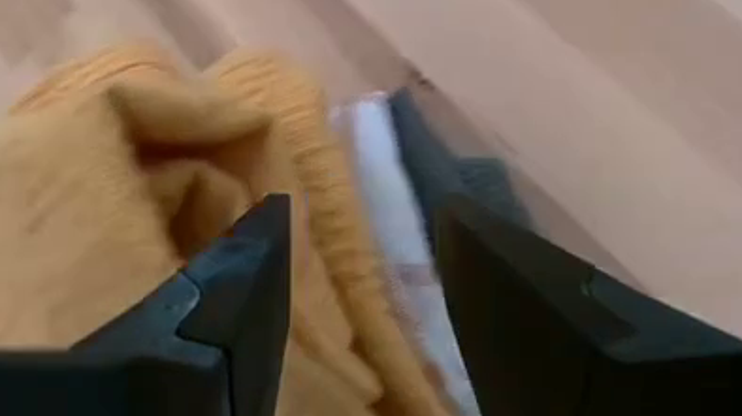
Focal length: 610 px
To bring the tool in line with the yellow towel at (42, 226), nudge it left.
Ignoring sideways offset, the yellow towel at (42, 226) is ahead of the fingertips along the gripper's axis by 51 mm.
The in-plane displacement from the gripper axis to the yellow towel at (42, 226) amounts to 83 mm left and 29 mm down.
